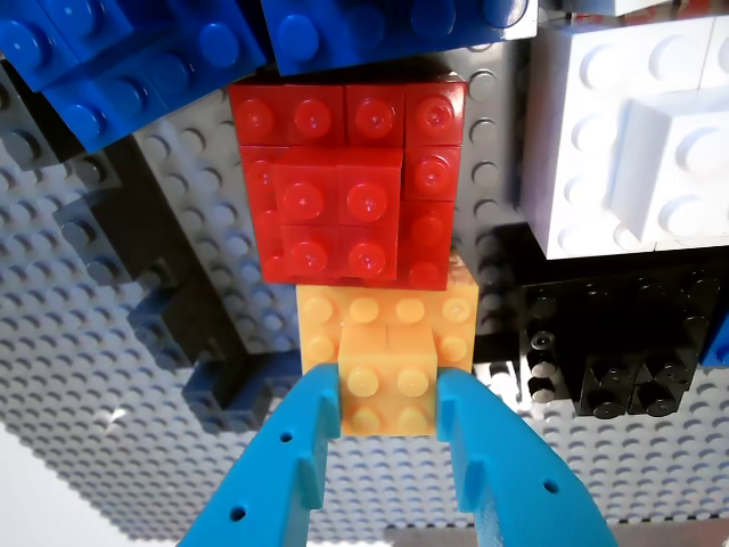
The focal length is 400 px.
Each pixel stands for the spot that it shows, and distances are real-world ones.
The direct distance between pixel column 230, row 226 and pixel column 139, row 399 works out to 7.6 cm.
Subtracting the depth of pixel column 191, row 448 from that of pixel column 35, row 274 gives -4.1 cm.
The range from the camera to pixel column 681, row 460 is 12.5 cm.
